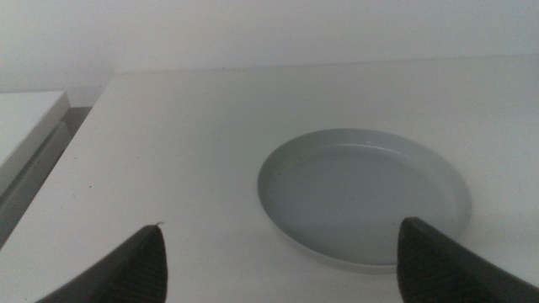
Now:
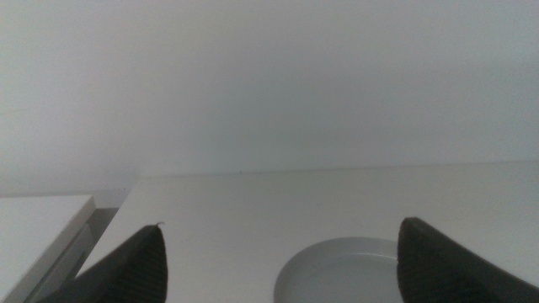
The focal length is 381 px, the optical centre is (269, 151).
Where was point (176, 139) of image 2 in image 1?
[150, 29]
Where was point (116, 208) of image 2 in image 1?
[90, 107]
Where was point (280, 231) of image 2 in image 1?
[265, 125]
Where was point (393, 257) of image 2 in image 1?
[381, 148]
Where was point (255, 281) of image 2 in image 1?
[239, 171]
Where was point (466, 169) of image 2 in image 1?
[462, 63]
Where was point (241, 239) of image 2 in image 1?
[224, 133]
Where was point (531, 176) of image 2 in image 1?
[529, 69]
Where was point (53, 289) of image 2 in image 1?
[30, 184]
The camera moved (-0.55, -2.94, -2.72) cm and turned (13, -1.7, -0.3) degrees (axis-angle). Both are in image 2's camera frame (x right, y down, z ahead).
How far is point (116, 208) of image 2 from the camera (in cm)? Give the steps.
In image 1: (90, 107)
Lens distortion: small
Corrected for the turn = (90, 107) rotated by (-13, 1.7, 0.3) degrees = (104, 193)
Parallax in y = 193 − 208 = -15 px
Pixels from centre = 193 − 151 = 42 px
Depth = (focal length × move down − pixels from centre × move ahead) ÷ parallax = (381 × (-2.94) − 42 × (-2.72)) ÷ (-15) = (-1120.14 − (-114.24)) ÷ (-15) = -1005.9 ÷ (-15) = 67.1 cm
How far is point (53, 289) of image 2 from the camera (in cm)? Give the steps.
In image 1: (30, 184)
Lens distortion: small
Corrected for the turn = (30, 184) rotated by (-13, 1.7, 0.3) degrees = (35, 272)
Parallax in x = 35 − 53 = -18 px
Pixels from centre = 35 − 269 = -234 px
Depth = (focal length × move right − pixels from centre × move ahead) ÷ parallax = (381 × (-0.55) − (-234) × (-2.72)) ÷ (-18) = (-209.55 − 636.48) ÷ (-18) = -846.03 ÷ (-18) = 47.0 cm
